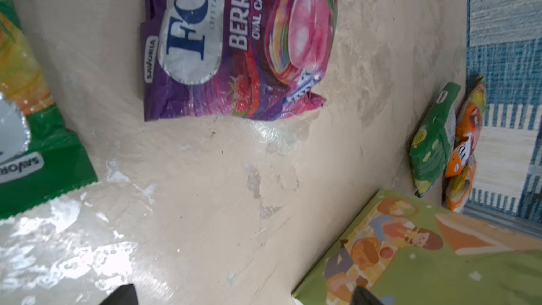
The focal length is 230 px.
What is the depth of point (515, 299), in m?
0.205
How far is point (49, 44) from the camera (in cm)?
11.7
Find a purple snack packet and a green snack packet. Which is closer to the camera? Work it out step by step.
Purple snack packet: at (237, 28), depth ≈ 13.3 cm
Green snack packet: at (431, 149), depth ≈ 37.3 cm
Compare the depths: 13.3 < 37.3
Closer to the camera: purple snack packet
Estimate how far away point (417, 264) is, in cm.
25.6
